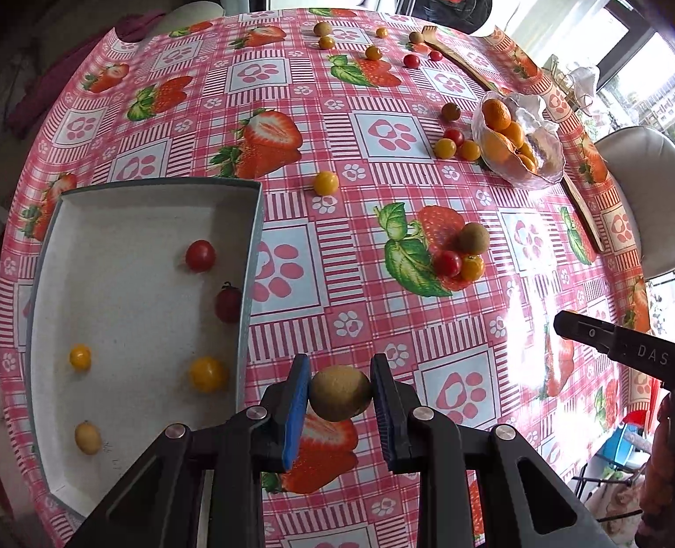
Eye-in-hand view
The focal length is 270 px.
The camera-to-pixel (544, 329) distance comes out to 0.21 m.
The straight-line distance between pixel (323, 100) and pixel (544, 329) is 0.33 m.
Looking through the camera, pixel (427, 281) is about 0.20 m away.
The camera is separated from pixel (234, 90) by 0.24 m.
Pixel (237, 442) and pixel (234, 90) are 0.32 m apart.
